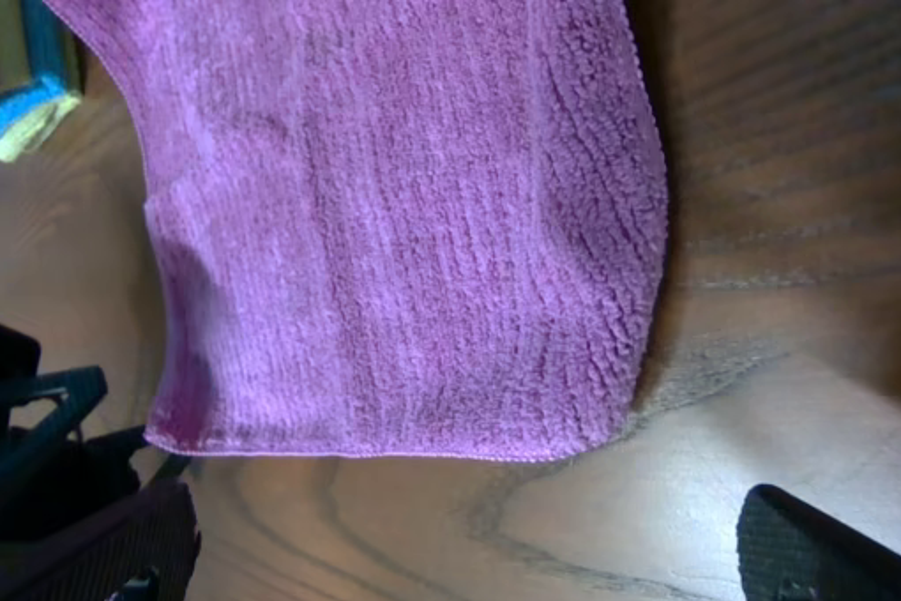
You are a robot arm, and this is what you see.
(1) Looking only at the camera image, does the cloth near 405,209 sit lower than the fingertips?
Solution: No.
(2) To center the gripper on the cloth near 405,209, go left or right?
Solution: Left.
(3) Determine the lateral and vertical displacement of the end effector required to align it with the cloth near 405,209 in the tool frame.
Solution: Left: 1.9 cm; up: 2.4 cm.
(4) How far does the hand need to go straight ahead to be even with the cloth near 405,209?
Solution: 11.5 cm.
